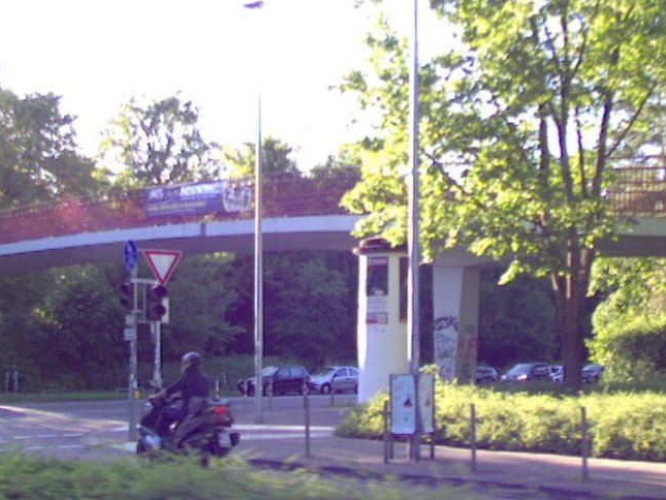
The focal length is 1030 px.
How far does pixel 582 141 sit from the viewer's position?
20743 mm

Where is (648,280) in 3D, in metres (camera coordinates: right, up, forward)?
(10.26, -0.99, 33.93)

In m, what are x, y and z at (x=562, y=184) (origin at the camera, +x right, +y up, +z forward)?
(4.07, 1.12, 18.67)

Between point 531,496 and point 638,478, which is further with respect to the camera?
point 638,478

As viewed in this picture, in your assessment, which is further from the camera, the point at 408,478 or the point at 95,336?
the point at 95,336

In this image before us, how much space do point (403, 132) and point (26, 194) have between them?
44.8m

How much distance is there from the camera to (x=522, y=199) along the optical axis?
67.1 feet

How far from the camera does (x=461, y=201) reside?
19568 mm

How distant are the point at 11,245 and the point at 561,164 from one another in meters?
26.1

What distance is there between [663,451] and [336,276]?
187 feet

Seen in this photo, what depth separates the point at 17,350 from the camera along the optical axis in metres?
46.3

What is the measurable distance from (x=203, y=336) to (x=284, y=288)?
14.6 metres

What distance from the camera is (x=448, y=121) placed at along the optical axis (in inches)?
676

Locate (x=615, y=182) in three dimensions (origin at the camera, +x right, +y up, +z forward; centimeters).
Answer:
(539, 123, 2003)

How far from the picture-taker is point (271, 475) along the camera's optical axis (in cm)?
1516

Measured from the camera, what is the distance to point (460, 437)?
56.6 ft

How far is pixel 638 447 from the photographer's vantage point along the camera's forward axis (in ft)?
50.0

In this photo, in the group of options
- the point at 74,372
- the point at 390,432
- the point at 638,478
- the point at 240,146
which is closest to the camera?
the point at 638,478

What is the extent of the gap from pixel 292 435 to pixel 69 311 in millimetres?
27266

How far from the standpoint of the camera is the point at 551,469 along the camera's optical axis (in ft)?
48.2

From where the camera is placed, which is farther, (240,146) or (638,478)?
(240,146)

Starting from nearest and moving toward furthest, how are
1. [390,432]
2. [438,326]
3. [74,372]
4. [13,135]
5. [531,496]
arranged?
[531,496]
[390,432]
[438,326]
[74,372]
[13,135]

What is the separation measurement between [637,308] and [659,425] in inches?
833
